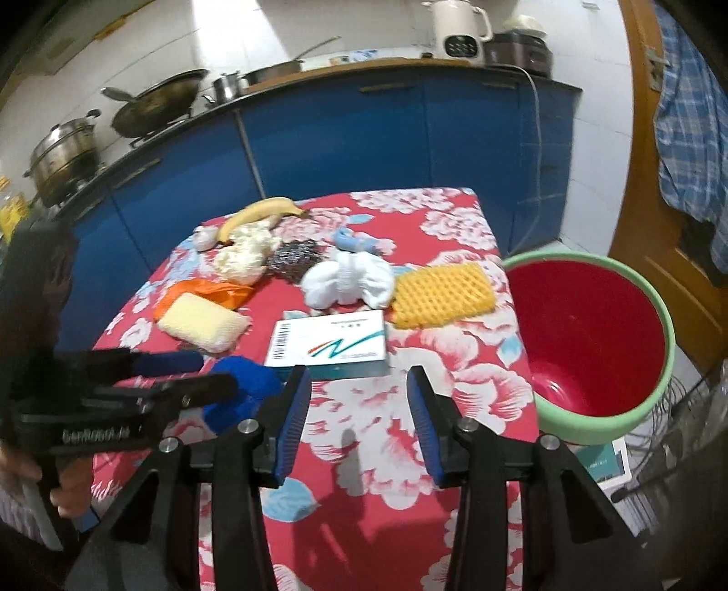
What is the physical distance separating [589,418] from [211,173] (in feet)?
2.545

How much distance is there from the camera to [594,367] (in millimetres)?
305

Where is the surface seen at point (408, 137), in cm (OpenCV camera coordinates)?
(12.3, -43.8, 64.9)

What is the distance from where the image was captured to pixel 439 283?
9.12 inches

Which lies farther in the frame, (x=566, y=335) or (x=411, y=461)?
(x=566, y=335)

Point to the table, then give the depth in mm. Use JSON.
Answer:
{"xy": [364, 459], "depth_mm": 153}

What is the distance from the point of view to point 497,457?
0.061m

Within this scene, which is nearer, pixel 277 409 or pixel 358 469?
pixel 277 409

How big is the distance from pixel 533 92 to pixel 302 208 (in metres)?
0.905

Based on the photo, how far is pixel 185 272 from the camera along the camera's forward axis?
1.264ft

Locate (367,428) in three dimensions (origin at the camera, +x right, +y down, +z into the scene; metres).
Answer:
(0.003, 0.083, 0.169)

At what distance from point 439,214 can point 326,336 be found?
0.254 metres

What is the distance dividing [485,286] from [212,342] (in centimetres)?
24.5

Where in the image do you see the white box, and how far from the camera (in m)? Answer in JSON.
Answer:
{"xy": [329, 348], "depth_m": 0.199}

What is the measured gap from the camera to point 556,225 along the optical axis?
1.065 metres

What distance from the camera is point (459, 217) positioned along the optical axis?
352mm

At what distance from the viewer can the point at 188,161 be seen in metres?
0.505

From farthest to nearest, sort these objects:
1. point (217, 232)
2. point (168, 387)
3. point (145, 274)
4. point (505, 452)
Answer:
point (145, 274) → point (217, 232) → point (168, 387) → point (505, 452)

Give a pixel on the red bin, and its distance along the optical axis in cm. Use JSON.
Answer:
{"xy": [591, 337], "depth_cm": 30.4}

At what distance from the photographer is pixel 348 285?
237 millimetres
